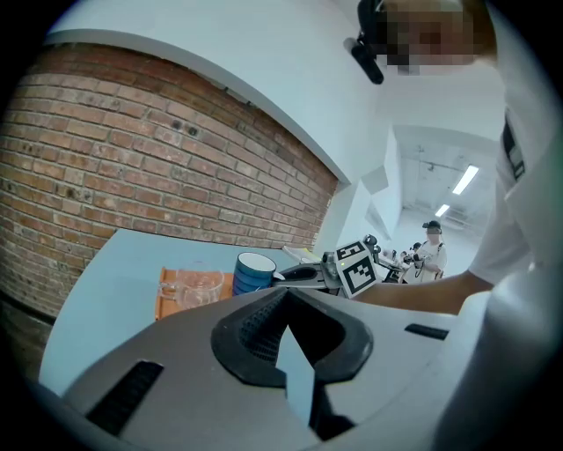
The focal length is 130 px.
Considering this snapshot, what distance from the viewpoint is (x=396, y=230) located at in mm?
4023

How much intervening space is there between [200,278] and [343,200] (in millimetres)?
1068

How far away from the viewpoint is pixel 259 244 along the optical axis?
762 millimetres

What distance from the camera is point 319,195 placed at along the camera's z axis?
3.218ft

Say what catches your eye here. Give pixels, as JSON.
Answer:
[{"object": "person", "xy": [432, 251]}]

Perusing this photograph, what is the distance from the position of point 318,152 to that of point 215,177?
57.8 centimetres

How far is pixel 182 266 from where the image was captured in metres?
0.343

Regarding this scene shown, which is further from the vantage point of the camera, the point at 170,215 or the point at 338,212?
the point at 338,212

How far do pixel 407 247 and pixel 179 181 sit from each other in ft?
19.056

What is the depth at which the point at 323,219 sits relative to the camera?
110.6cm

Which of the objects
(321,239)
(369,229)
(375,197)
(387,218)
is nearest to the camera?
(321,239)

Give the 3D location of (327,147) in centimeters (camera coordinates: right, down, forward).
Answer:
(24.8, -43.6, 67.8)

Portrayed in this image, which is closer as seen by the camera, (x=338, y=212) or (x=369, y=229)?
(x=338, y=212)

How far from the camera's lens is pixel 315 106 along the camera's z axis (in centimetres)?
53.6

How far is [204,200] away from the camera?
51.1 cm

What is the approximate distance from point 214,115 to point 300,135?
0.413 metres

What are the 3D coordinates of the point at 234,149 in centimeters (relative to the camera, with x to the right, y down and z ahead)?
(-21.8, -32.8, 51.9)

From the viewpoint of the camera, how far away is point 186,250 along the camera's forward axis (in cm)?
43.1
